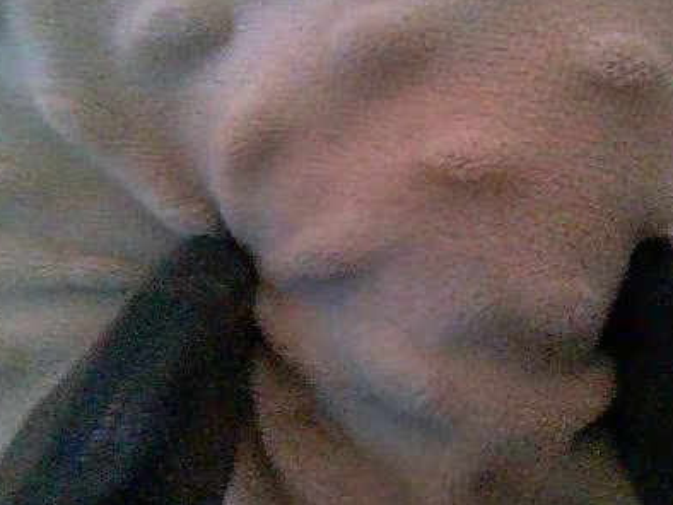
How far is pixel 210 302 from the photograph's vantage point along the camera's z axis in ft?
0.265

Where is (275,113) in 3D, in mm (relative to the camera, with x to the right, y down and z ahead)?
(-7, -16, 78)

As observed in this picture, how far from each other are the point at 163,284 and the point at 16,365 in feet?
0.106

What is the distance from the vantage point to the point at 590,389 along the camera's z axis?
80 mm

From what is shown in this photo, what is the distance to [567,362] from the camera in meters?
0.077

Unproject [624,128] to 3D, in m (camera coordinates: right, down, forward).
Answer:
(0.030, -0.013, 0.072)

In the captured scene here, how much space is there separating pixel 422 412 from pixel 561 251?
24mm

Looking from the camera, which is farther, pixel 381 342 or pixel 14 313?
pixel 14 313

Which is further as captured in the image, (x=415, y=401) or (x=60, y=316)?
(x=60, y=316)

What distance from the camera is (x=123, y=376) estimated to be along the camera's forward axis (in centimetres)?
6.7

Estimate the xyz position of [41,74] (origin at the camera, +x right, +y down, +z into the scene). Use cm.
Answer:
(-3.7, -2.3, 8.9)

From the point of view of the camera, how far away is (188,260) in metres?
0.087

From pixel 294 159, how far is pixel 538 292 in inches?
1.20

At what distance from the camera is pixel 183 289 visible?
0.266ft

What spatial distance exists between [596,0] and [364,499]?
6.5 cm

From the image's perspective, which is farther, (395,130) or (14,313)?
(14,313)

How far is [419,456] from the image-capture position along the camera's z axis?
83 mm

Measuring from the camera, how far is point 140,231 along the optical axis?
0.099 m

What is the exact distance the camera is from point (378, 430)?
0.084m
